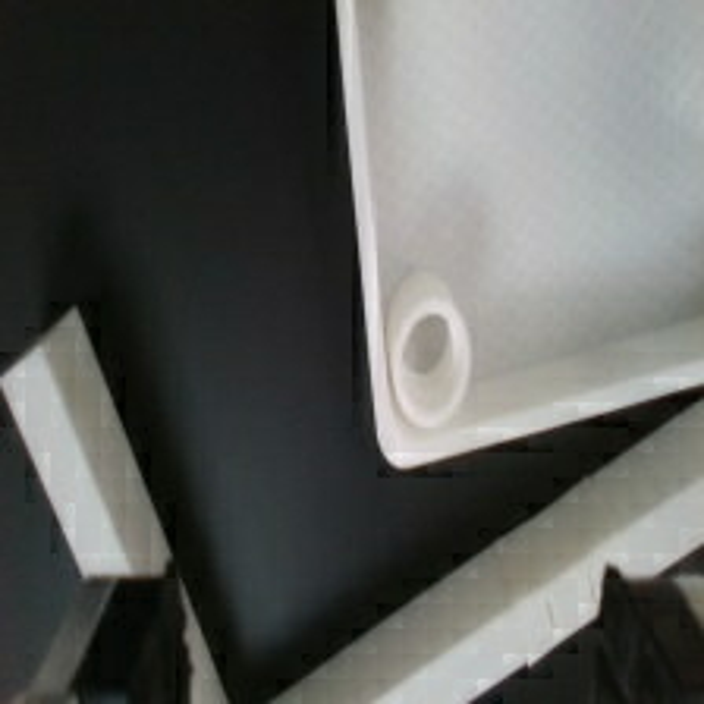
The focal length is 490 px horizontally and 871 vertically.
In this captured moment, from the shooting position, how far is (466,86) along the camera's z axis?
0.700 ft

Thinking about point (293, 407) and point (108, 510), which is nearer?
point (108, 510)

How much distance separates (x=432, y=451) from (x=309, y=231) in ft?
0.26

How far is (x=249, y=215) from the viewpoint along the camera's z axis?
0.731 feet

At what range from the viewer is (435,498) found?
0.26m

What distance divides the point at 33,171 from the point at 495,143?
20.1 centimetres

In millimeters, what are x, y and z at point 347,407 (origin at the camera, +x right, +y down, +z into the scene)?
(-5, 17, 243)

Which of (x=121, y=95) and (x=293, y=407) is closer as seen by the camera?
(x=121, y=95)

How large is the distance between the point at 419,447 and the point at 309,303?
64 mm

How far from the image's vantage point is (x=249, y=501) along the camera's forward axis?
0.822 ft

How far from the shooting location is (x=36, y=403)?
7.96 inches

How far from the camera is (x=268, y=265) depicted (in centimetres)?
22.8

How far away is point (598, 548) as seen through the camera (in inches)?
9.15

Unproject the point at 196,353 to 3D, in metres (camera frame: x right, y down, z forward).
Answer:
(-0.076, 0.002, 0.234)

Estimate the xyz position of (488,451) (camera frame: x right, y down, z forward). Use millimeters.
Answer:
(67, 30, 251)

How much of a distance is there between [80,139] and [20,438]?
0.293 feet

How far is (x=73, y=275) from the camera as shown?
0.23 m

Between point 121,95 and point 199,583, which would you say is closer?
point 121,95

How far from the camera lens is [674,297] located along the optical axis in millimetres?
236

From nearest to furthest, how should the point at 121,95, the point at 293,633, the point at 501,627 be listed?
the point at 121,95, the point at 501,627, the point at 293,633

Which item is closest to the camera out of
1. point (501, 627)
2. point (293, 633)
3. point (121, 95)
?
point (121, 95)

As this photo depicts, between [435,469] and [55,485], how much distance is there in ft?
0.56

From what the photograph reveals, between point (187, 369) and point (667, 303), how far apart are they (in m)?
0.23
